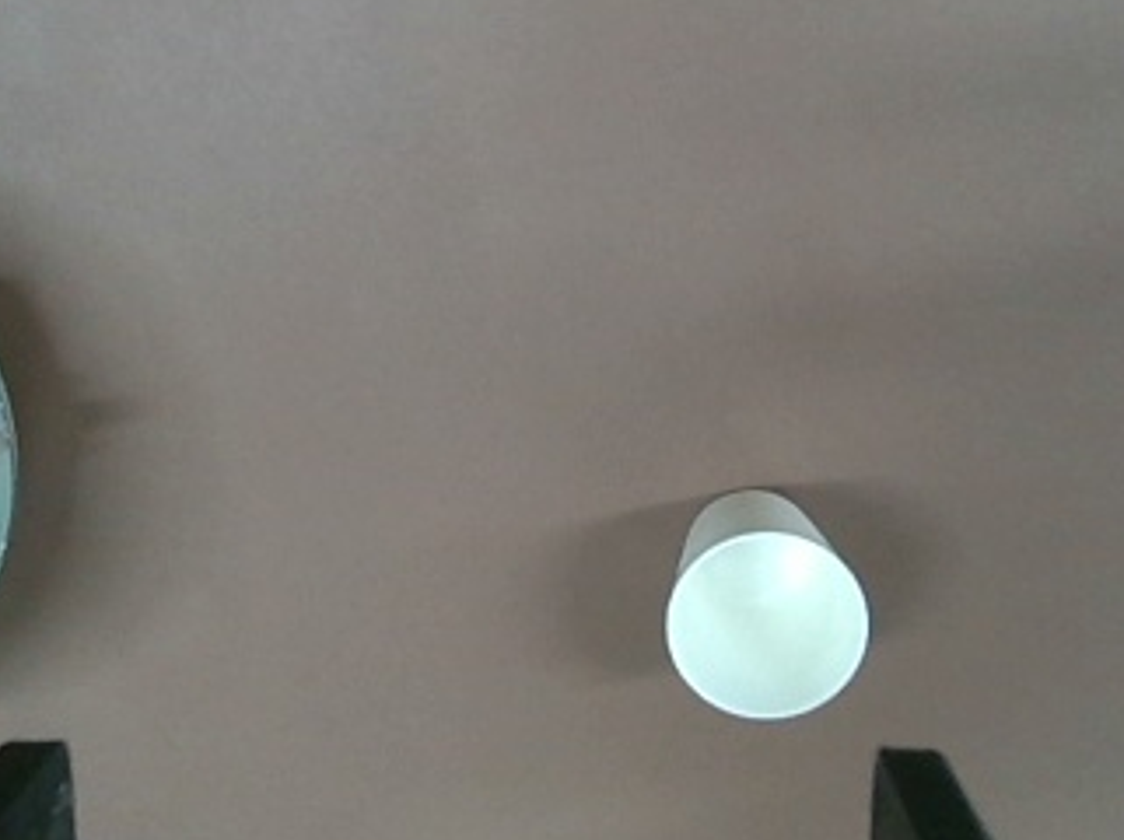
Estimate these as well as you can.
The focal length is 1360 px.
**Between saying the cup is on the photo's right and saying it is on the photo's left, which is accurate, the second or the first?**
The first

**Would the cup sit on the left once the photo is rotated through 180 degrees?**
Yes

